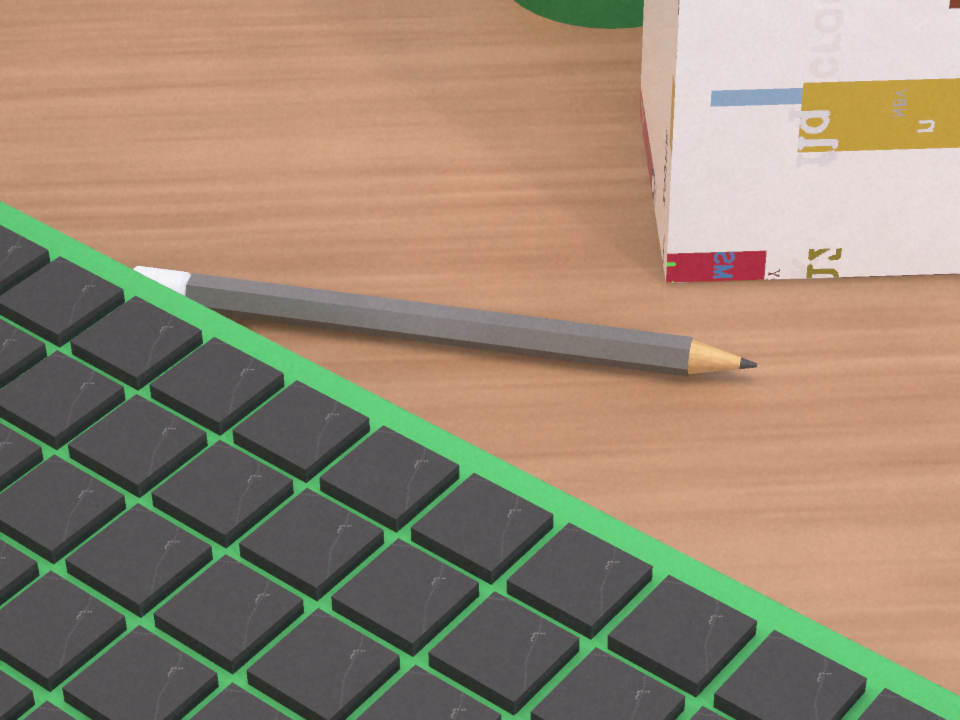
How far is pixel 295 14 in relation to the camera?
51.8 cm

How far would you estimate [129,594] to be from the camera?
1.170 feet

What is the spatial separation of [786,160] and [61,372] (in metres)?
0.14

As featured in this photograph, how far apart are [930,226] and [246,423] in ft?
0.45

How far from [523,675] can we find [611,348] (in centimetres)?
9.1

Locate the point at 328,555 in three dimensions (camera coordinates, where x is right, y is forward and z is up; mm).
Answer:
(-23, 363, -30)

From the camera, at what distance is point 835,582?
38.1cm

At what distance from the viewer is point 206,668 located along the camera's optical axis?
13.57 inches

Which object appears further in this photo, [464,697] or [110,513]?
[110,513]

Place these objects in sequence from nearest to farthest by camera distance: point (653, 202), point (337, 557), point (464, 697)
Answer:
point (464, 697)
point (337, 557)
point (653, 202)

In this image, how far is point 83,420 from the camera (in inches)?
15.32

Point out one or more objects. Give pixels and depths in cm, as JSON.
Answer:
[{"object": "pencil", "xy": [450, 325], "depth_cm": 42.4}]

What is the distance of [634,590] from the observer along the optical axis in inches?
14.10

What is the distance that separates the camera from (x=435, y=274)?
445mm

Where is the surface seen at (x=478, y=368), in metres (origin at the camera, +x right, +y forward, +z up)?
(0.000, 0.423, -0.002)

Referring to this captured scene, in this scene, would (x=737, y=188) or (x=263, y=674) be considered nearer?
(x=263, y=674)

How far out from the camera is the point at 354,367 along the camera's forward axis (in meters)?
0.42

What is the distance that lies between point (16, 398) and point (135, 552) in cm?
4.4
